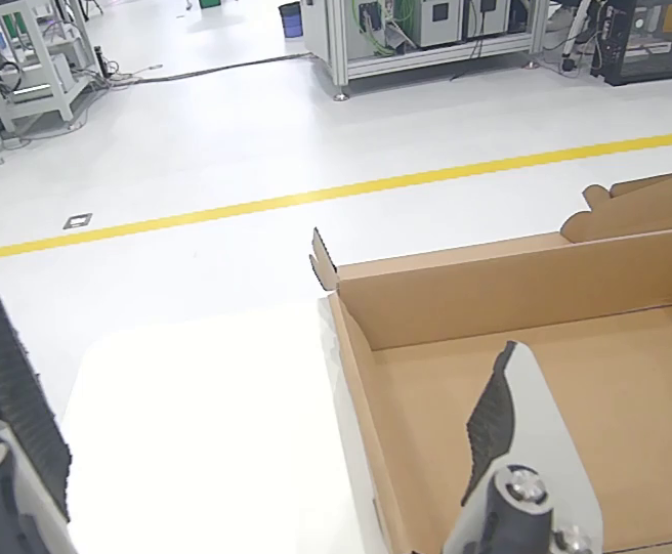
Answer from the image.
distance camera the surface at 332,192 Around 2.168 m.
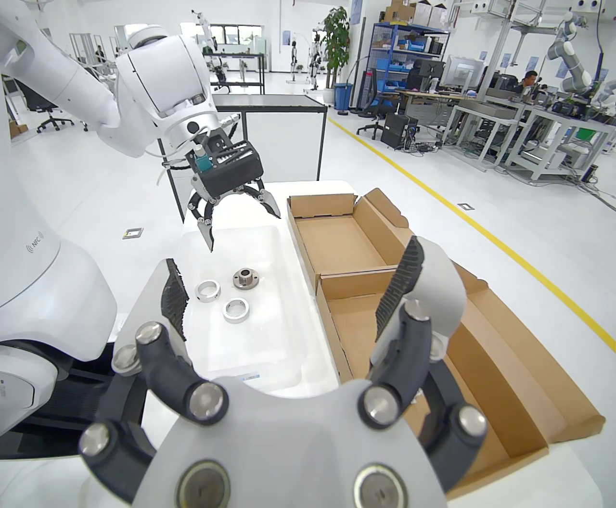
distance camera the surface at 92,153 Around 2.794 m.
